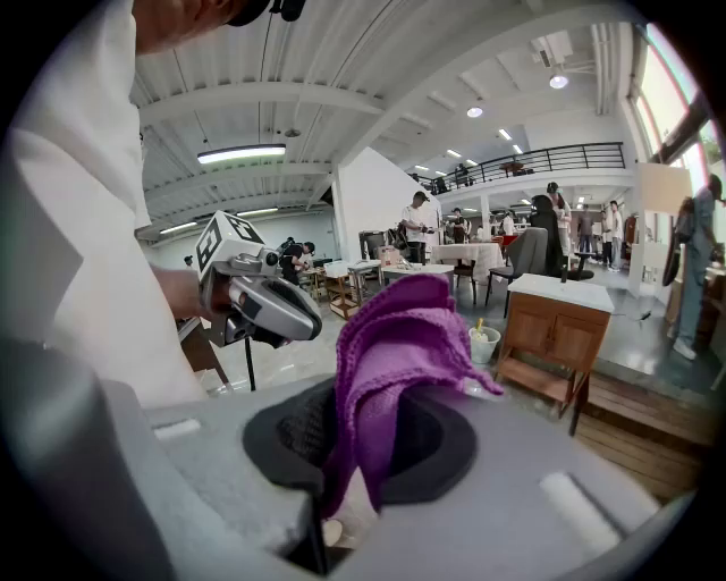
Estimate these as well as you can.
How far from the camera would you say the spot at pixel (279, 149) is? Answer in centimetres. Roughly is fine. ~192 centimetres
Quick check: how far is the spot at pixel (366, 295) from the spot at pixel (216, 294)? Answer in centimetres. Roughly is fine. ~327 centimetres
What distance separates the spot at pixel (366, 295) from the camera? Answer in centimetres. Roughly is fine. ~342 centimetres
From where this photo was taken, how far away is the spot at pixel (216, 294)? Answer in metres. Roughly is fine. ~0.16 metres
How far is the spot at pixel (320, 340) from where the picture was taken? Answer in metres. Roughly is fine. ~2.12 metres
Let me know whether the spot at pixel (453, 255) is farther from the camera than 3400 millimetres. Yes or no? no
